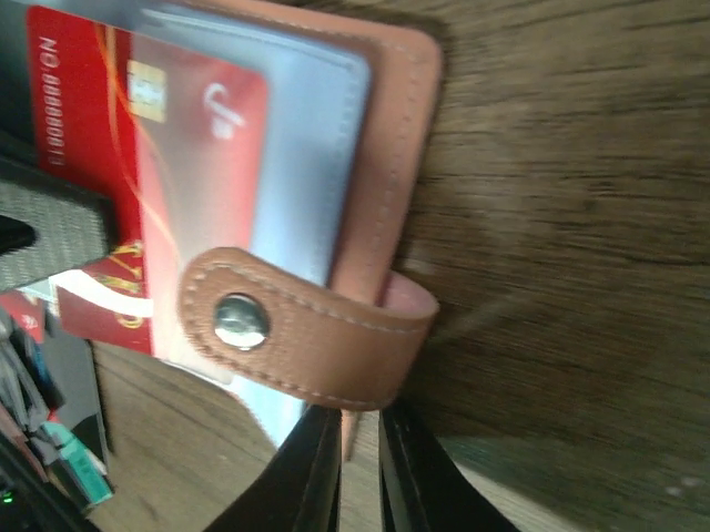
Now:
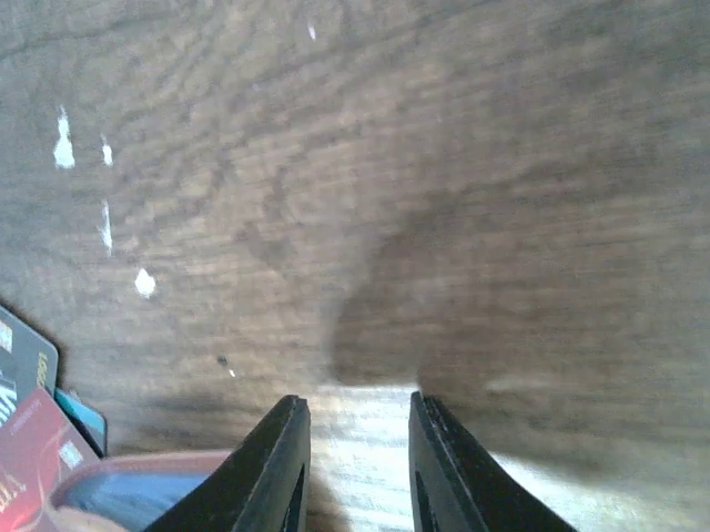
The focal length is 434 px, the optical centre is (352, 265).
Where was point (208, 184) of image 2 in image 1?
out of view
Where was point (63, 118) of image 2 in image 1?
out of view
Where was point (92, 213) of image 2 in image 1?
out of view
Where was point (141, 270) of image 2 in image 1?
out of view
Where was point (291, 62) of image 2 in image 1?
out of view
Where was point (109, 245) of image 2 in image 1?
out of view
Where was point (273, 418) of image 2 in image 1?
on the gripper
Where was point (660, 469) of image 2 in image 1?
out of view
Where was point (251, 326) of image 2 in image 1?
out of view
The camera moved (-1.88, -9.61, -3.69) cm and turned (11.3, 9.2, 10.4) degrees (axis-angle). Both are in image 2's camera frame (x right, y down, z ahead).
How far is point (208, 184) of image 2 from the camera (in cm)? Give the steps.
Same point in image 1: out of view, so can't triangulate
Estimated depth ~ 10.5 cm
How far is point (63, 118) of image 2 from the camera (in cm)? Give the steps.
Same point in image 1: out of view, so can't triangulate
Estimated depth ~ 11.9 cm
